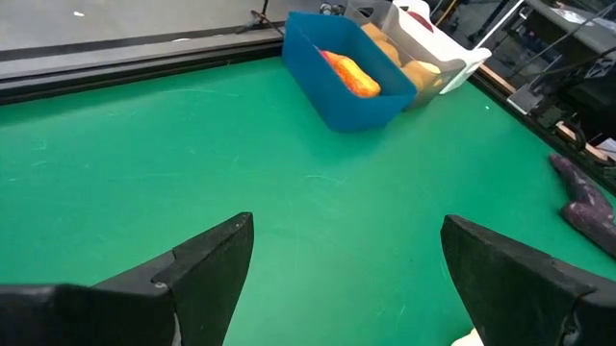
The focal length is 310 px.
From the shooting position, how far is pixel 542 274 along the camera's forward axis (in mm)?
61

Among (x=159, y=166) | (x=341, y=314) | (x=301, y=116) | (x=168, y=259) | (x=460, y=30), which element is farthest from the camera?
(x=460, y=30)

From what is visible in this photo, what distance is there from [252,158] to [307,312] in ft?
0.542

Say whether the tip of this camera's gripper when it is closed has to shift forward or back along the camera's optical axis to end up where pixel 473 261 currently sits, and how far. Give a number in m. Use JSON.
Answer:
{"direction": "back", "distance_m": 0.027}

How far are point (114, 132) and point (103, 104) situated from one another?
0.132ft

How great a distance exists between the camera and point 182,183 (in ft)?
0.941

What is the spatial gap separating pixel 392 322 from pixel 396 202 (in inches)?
5.56

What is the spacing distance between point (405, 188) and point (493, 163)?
8.76 inches

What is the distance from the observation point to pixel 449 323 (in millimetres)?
298

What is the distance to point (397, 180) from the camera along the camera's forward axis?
1.309 feet

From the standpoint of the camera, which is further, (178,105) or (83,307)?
(178,105)

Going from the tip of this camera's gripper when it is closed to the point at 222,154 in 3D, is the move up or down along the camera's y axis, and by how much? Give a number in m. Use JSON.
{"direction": "up", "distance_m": 0.042}

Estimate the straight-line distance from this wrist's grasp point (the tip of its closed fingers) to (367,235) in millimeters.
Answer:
226

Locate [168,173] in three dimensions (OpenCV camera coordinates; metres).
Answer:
(-0.131, -0.003, 0.287)

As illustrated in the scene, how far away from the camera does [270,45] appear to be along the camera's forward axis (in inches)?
17.93

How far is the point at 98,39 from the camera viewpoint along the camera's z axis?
1.199ft

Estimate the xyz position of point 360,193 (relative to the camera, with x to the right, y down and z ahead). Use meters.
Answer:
(0.057, 0.020, 0.361)

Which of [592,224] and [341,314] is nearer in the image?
[341,314]

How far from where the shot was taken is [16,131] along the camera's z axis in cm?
26.0

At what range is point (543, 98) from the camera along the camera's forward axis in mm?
700

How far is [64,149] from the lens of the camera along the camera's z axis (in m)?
0.265

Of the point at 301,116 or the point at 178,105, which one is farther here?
the point at 301,116

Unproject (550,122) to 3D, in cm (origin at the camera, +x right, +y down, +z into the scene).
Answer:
(50.0, -11.3, 64.5)

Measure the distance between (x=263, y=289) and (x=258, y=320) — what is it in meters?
0.024

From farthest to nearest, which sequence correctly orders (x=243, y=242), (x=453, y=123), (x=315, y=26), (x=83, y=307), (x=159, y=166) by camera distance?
1. (x=453, y=123)
2. (x=315, y=26)
3. (x=159, y=166)
4. (x=243, y=242)
5. (x=83, y=307)

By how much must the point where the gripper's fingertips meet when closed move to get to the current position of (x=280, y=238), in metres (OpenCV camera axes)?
(-0.038, 0.039, 0.179)

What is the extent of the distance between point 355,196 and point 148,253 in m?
0.214
